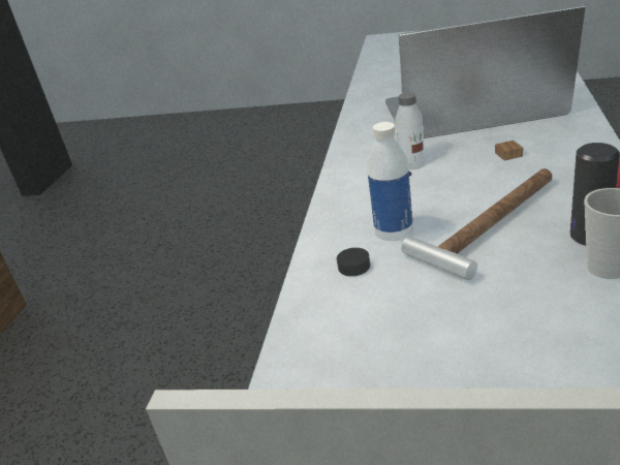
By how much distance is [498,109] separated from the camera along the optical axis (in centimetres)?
117.9

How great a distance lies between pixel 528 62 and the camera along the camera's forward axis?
1124 millimetres

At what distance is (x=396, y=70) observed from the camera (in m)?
1.592

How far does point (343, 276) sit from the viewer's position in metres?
0.857

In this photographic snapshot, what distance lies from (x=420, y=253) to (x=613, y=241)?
0.246m

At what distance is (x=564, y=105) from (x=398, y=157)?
524 millimetres

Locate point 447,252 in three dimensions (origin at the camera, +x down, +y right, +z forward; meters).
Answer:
(0.027, 0.185, 0.820)

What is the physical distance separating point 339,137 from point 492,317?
2.080 ft

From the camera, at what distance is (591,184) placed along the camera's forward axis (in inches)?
30.48

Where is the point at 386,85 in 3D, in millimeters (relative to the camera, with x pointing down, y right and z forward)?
(-360, 189, 1507)

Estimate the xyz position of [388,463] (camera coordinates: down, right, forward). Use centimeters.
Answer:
(18.3, 6.2, 48.9)

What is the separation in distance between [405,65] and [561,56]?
29.6 cm

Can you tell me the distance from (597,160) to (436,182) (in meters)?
0.326

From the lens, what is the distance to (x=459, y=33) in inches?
42.48

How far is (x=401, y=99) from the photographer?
1046 millimetres

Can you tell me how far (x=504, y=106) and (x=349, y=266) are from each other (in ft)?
1.791

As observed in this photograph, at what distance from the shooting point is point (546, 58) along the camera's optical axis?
1.122m

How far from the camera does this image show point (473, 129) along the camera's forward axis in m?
1.203
